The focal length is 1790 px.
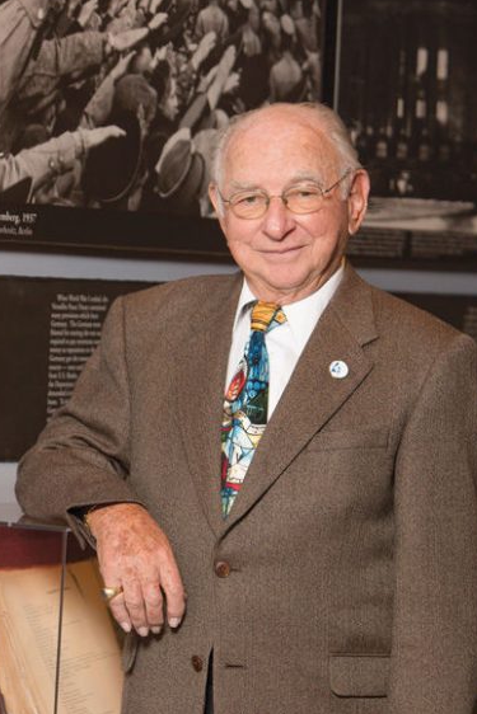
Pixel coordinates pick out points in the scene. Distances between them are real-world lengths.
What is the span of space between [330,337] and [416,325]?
15cm

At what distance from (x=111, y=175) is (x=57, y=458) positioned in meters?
1.09

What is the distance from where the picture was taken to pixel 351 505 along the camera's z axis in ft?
9.53

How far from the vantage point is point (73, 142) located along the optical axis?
13.1ft

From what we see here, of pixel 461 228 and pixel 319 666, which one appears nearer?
pixel 319 666

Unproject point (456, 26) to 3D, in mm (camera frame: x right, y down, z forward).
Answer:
(591, -900, 4866)

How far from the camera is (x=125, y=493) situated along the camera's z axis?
10.0 ft

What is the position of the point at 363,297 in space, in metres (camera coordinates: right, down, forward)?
(0.21, -0.10, 3.08)

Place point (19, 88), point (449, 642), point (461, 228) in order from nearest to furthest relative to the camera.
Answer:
point (449, 642) → point (19, 88) → point (461, 228)

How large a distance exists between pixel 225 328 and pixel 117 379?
23 cm

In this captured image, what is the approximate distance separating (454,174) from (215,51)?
0.92 meters

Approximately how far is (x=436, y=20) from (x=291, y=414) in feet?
7.12

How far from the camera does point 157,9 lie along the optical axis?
163 inches

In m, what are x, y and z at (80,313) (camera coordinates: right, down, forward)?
(-0.36, -0.10, 4.11)

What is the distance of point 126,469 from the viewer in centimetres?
323

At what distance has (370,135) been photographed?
4.65 m

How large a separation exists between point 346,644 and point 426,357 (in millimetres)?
490

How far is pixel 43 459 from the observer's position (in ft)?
10.5

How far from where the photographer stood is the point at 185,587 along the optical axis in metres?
2.99

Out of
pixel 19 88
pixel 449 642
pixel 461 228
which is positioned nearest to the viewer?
pixel 449 642

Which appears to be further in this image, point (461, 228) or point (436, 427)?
point (461, 228)

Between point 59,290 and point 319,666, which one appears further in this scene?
point 59,290

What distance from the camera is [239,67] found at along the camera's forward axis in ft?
14.1
